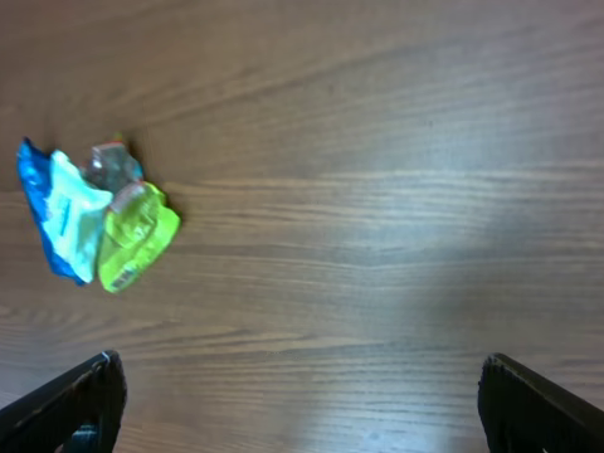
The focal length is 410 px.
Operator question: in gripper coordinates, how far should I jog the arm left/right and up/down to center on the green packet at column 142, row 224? The in-plane displacement from the gripper axis to the green packet at column 142, row 224 amounts to 17.7cm to the left and 11.7cm down.
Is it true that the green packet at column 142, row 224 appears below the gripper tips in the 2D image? No.
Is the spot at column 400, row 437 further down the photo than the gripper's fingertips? Yes.
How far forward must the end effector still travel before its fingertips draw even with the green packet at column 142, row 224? Only counting the approach direction, the green packet at column 142, row 224 is forward of the fingertip plane by 34.0cm.
